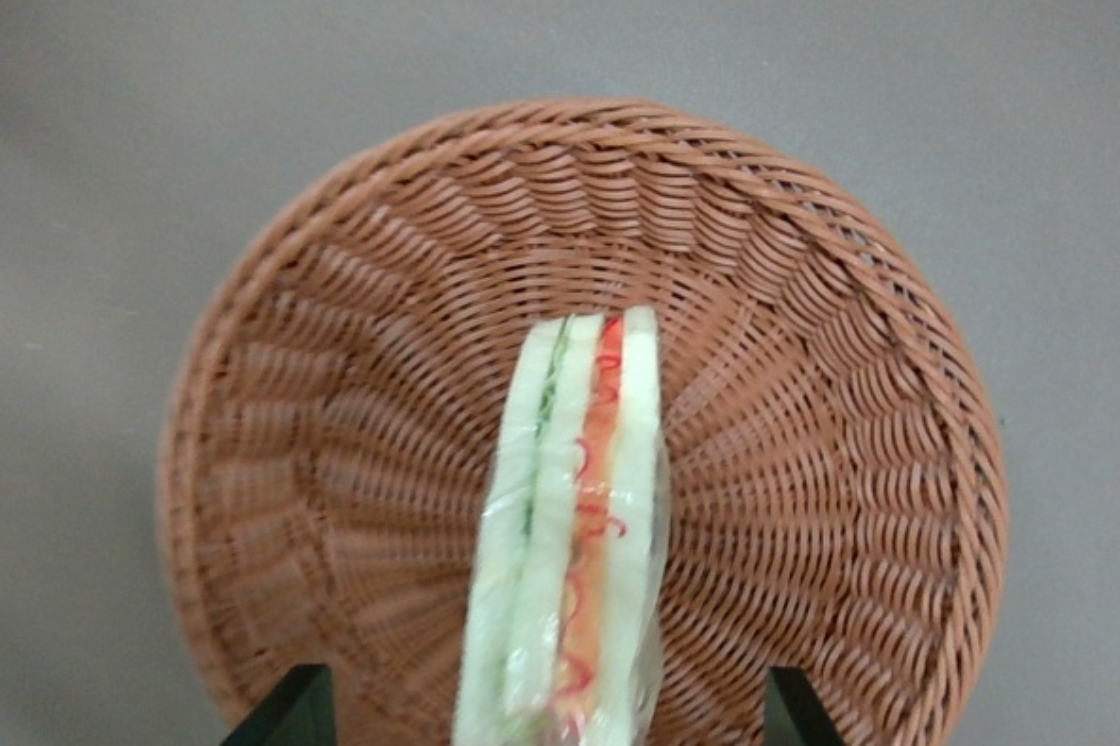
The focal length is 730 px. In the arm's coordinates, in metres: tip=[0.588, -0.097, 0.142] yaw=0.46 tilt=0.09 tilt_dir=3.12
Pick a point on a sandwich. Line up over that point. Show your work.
Sandwich: pixel (567, 565)
Spot straight below the gripper: (571, 629)
Offset right in the picture ≈ -0.002 m
Offset up in the picture ≈ 0.014 m
Picture right, in the arm's axes = (cos(yaw), sin(yaw)) = (cos(0.46), sin(0.46)) = (0.896, 0.444)
Picture up, in the arm's axes = (-sin(yaw), cos(yaw)) = (-0.444, 0.896)
Move = offset right * picture right + offset up * picture up = -0.002 * (0.896, 0.444) + 0.014 * (-0.444, 0.896) = (-0.008, 0.012) m
New position = tip + move = (0.588, -0.097) + (-0.008, 0.012) = (0.580, -0.085) m
Distance to move = sqrt((-0.008)^2 + 0.012^2) = 0.014 m
Lined up to begin with (within 0.02 m)? 0.014 < 0.02, so yes
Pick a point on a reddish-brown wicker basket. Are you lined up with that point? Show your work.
Reddish-brown wicker basket: pixel (850, 454)
Spot straight below the gripper: (571, 629)
Offset right in the picture ≈ 0.093 m
Offset up in the picture ≈ 0.033 m
Picture right, in the arm's axes = (cos(yaw), sin(yaw)) = (cos(0.46), sin(0.46)) = (0.896, 0.444)
Picture up, in the arm's axes = (-sin(yaw), cos(yaw)) = (-0.444, 0.896)
Move = offset right * picture right + offset up * picture up = 0.093 * (0.896, 0.444) + 0.033 * (-0.444, 0.896) = (0.069, 0.071) m
New position = tip + move = (0.588, -0.097) + (0.069, 0.071) = (0.657, -0.026) m
Distance to move = sqrt(0.069^2 + 0.071^2) = 0.099 m
Lined up (within 0.02 m)? 0.099 >= 0.02, so no
